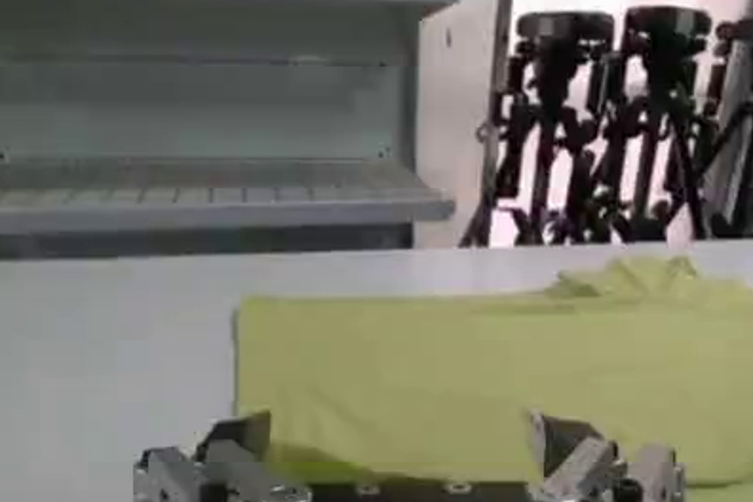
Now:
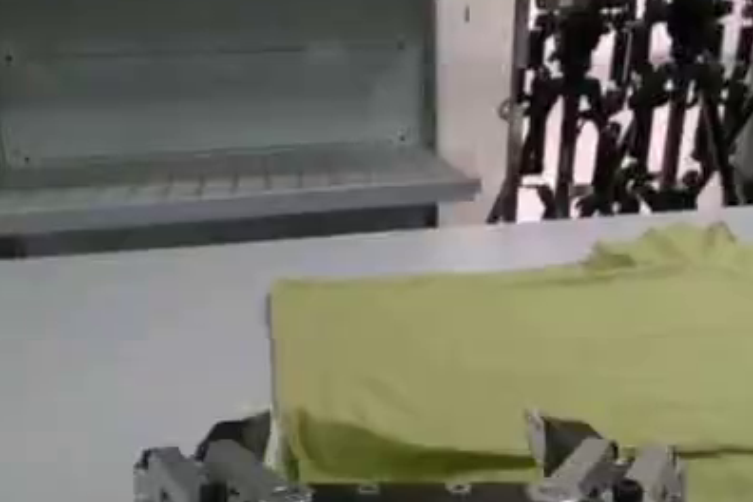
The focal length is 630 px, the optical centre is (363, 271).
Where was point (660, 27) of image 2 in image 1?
[636, 61]
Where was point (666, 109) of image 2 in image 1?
[639, 140]
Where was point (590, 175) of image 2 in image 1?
[563, 202]
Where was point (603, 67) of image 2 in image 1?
[580, 96]
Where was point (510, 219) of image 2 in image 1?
[482, 243]
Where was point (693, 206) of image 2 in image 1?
[662, 237]
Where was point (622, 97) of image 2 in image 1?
[597, 127]
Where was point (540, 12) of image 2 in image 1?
[522, 39]
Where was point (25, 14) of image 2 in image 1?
[8, 12]
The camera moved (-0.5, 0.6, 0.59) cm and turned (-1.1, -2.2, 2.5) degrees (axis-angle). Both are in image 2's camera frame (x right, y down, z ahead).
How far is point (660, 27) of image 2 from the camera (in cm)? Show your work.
In image 1: (636, 61)
Lens distortion: small
Corrected for the turn = (636, 61) rotated by (1.1, 2.2, -2.5) degrees = (657, 31)
Parallax in y = 31 - 27 = 4 px, too small to triangulate
Depth ~ 130.5 cm
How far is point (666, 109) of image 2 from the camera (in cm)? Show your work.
In image 1: (639, 140)
Lens distortion: small
Corrected for the turn = (639, 140) rotated by (1.1, 2.2, -2.5) degrees = (663, 112)
Parallax in x = 663 - 666 = -3 px, too small to triangulate
Depth ~ 131.8 cm
